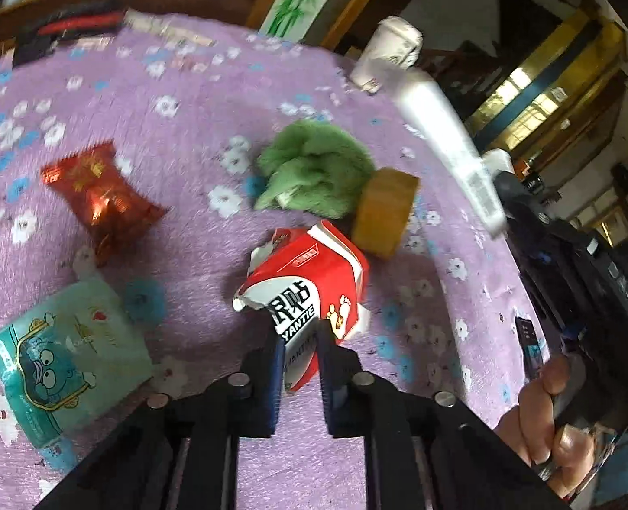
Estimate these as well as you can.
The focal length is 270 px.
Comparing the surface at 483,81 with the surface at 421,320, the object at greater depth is the surface at 483,81.
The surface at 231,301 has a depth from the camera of 13.7 cm.
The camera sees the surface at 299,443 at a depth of 11.3 cm.
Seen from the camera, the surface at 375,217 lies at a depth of 18.1 cm.
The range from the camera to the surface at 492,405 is 20.5 cm.
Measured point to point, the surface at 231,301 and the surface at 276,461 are 8.9 cm apart.
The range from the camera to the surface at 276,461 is 10.3 cm.
